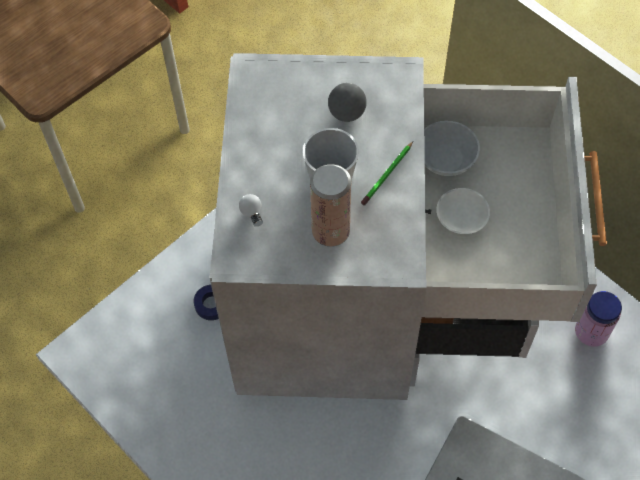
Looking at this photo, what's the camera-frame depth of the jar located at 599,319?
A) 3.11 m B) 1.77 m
B
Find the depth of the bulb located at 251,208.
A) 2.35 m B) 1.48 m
B
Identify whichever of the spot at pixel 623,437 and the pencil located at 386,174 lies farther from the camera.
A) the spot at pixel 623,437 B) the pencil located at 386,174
A
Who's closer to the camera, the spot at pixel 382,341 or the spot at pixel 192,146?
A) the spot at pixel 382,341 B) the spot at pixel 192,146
A
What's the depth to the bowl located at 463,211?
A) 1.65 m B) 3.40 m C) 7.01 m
A
